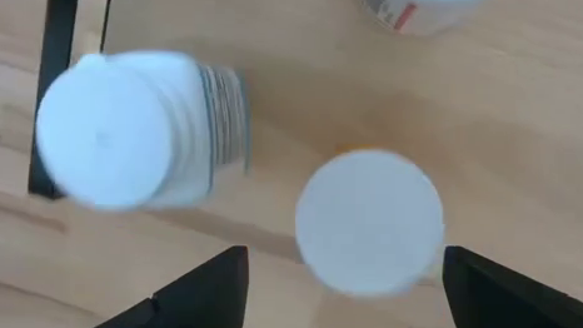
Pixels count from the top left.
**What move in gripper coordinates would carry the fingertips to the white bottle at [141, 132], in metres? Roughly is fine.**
Measured from the fingertips in the gripper's frame, the white bottle at [141, 132] lies 0.05 metres to the left, 0.03 metres up and 0.01 metres forward.

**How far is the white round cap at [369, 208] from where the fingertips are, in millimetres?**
About 21 millimetres from the white round cap at [369, 208].

